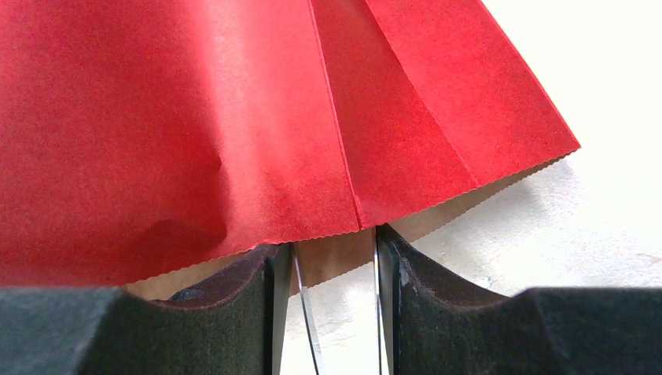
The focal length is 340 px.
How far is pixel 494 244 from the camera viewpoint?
0.568ft

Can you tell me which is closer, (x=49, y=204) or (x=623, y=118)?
(x=49, y=204)

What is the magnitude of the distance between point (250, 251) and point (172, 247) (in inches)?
1.22

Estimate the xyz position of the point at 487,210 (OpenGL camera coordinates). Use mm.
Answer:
(82, -12, -175)

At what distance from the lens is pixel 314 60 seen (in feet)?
0.380

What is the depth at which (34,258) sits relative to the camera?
100 millimetres

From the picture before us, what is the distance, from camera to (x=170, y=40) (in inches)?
4.98

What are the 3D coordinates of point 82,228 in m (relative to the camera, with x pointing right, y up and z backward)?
(-0.077, -0.013, -0.105)

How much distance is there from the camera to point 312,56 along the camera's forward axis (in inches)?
4.58

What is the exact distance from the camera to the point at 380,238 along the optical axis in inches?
4.83

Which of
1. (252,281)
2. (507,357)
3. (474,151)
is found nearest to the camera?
(507,357)

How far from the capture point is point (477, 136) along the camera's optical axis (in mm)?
126

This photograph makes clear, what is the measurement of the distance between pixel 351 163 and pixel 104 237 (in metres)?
0.082

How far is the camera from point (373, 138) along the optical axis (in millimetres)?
117

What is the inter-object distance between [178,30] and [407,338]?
129 mm

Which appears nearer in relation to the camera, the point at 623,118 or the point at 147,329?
the point at 147,329

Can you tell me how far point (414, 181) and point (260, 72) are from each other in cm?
6.6

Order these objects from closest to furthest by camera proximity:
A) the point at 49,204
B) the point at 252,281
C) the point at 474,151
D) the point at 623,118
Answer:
1. the point at 252,281
2. the point at 49,204
3. the point at 474,151
4. the point at 623,118

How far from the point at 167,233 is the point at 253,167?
3.7 cm

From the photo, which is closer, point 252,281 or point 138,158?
point 252,281

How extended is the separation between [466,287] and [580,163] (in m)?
0.124

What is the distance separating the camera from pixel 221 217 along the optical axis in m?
0.123

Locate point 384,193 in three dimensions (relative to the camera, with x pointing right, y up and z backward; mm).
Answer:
(18, -2, -113)
